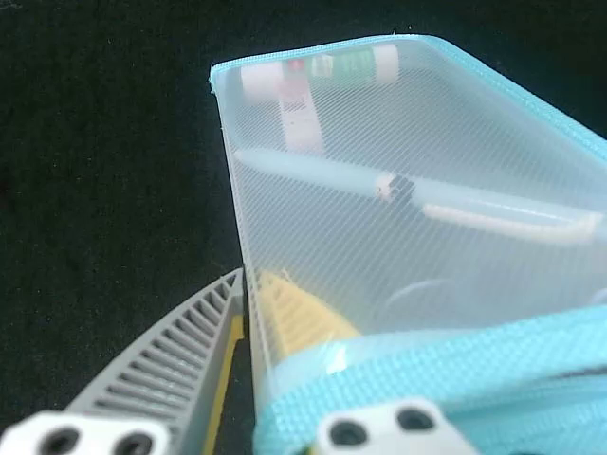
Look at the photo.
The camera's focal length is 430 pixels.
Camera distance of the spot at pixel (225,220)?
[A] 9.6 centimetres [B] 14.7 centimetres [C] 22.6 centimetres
[C]
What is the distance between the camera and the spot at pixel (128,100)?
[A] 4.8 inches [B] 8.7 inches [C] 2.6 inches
[B]
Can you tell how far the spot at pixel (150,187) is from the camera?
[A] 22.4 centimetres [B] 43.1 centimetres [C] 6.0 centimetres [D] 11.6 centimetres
[A]
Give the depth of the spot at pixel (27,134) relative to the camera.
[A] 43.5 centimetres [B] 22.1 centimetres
[B]
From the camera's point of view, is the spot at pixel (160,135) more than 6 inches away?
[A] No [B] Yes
[B]
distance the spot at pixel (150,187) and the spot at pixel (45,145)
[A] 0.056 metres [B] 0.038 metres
[A]
